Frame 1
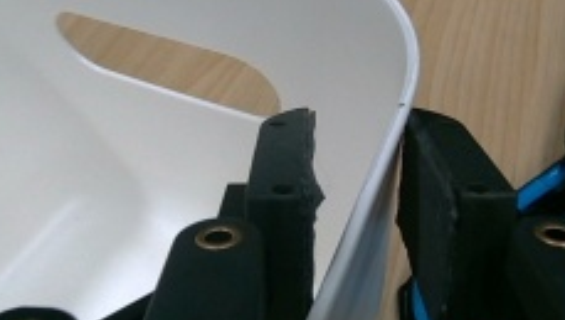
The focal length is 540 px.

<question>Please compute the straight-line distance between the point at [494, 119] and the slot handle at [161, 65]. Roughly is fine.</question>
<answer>0.19 meters</answer>
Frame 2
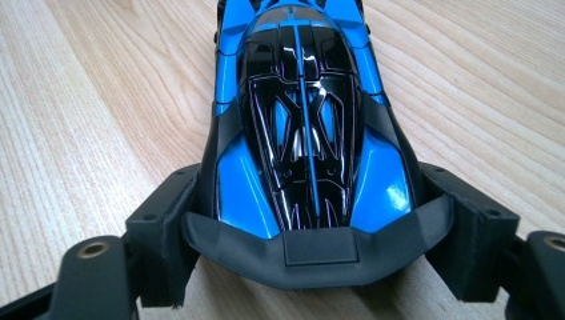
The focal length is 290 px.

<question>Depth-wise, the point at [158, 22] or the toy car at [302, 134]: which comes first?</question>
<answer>the toy car at [302, 134]</answer>
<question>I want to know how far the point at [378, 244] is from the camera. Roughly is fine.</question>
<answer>0.06 meters</answer>
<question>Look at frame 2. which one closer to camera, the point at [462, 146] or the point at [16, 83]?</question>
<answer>the point at [462, 146]</answer>
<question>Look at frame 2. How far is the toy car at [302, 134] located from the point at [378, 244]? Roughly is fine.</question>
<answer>0.03 meters</answer>
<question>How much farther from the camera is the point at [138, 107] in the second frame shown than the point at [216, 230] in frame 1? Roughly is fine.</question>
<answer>0.06 meters</answer>
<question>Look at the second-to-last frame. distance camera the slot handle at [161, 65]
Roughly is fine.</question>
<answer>0.31 meters</answer>
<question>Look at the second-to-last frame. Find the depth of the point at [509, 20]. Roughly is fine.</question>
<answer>0.31 meters</answer>
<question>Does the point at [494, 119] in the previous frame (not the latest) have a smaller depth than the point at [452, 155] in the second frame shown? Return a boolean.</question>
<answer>false</answer>
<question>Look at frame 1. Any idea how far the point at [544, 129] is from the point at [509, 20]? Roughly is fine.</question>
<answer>0.08 meters</answer>
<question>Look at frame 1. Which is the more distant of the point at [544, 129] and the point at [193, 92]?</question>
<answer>the point at [193, 92]</answer>
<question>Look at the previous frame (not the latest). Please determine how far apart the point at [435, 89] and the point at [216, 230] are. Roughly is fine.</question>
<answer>0.23 meters</answer>
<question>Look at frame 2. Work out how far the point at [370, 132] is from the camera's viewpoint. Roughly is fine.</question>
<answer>0.08 meters</answer>
